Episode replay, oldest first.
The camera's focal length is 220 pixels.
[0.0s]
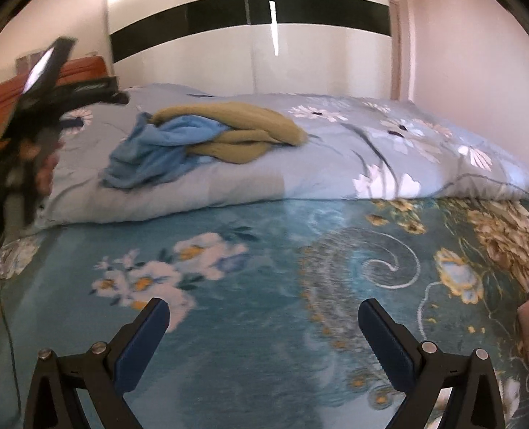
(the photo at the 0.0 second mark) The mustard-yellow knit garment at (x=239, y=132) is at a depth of 33.7 cm.
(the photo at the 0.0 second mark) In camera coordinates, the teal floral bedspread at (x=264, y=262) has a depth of 24.3 cm.
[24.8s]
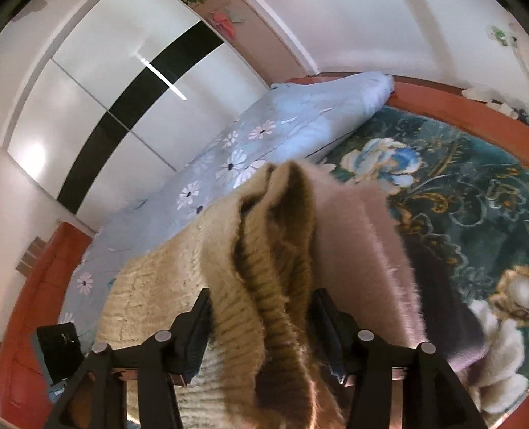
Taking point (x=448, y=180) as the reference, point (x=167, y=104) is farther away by 120.8 cm.
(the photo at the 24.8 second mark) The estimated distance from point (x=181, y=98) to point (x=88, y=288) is 150.1 cm.
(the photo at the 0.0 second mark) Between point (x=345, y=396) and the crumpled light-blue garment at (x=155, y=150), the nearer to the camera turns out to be point (x=345, y=396).
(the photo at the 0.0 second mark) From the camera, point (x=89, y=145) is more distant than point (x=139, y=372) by 50.6 cm.
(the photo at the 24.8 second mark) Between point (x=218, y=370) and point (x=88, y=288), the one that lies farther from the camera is point (x=88, y=288).
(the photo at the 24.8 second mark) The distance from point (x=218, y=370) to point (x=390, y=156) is 47.0 cm.
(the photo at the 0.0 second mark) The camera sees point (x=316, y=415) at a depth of 11.0 cm.
